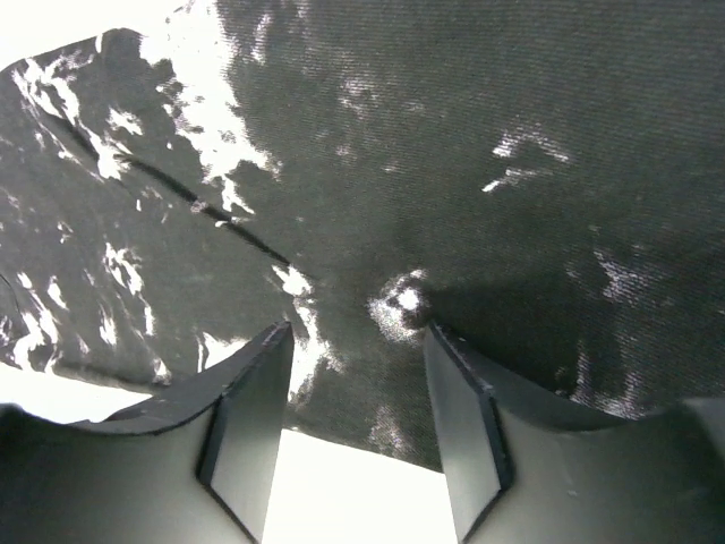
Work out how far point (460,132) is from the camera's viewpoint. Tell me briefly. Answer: I'd estimate 122 mm.
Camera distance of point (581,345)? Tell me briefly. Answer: Point (581,345) sits about 119 mm away.
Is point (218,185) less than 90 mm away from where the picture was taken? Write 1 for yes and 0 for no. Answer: 0
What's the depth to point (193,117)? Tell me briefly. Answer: Roughly 168 mm.
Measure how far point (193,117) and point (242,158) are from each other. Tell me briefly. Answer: approx 25 mm
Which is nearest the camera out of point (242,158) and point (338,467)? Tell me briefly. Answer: Point (242,158).
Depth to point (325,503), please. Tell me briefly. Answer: That's 232 mm.
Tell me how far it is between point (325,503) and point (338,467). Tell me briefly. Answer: Estimated: 33 mm.
